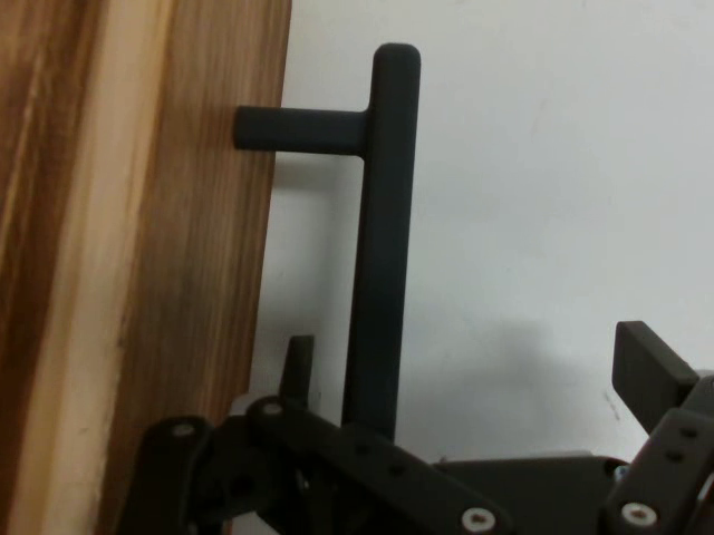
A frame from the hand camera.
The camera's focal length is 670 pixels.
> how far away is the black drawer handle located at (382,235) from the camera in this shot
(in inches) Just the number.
7.4
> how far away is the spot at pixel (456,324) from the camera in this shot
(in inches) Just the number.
9.2
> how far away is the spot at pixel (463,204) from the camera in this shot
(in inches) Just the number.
9.5
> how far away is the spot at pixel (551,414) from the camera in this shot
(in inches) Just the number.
8.8
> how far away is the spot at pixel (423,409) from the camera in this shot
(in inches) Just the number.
9.0
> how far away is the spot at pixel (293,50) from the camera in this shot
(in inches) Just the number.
10.4
